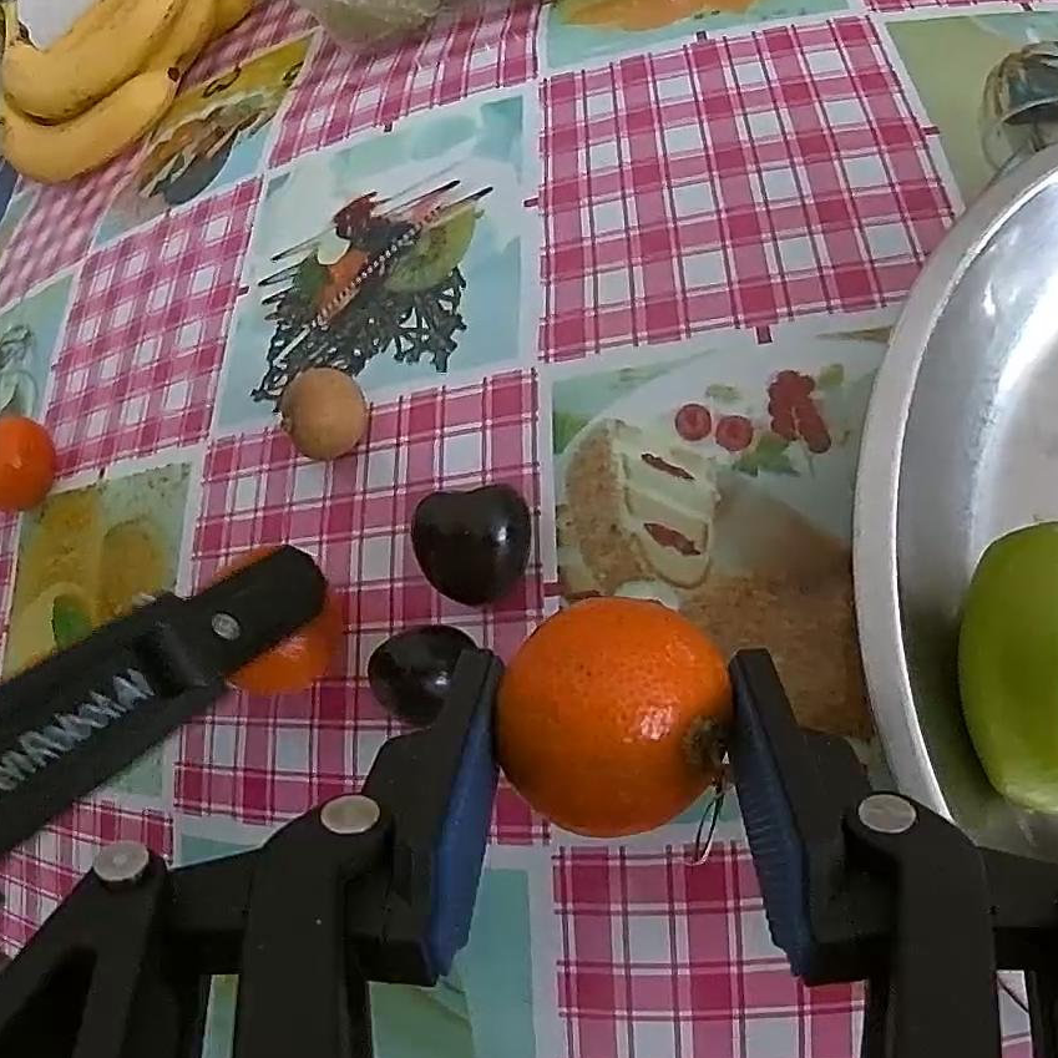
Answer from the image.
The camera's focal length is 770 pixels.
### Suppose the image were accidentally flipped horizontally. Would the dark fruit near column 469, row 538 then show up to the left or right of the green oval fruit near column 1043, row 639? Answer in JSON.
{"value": "right"}

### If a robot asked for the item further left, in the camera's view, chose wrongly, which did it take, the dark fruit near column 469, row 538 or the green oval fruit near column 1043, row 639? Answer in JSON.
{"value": "the green oval fruit"}

